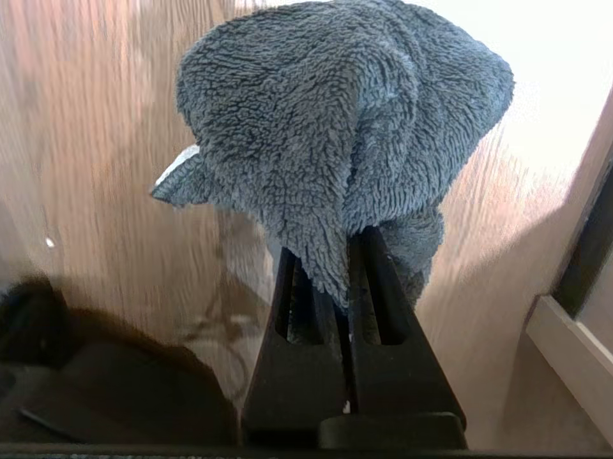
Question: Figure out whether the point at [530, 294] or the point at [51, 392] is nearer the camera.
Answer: point at [51, 392]

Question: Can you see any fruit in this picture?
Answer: No, there is no fruit in view.

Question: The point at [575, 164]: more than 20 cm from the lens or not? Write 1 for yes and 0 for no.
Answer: 1

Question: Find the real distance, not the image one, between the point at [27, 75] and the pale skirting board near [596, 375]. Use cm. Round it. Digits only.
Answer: 67

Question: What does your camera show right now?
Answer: Black gripper fingers are pinching a fluffy grey-blue cloth above a wood-grain surface, with bright light at the top right and a pale strip at the right edge.

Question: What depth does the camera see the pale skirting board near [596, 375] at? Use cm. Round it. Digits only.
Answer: 44

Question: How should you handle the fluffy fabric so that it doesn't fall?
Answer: Keep the gripper fingers firmly closed on the bunched fabric and move it smoothly.

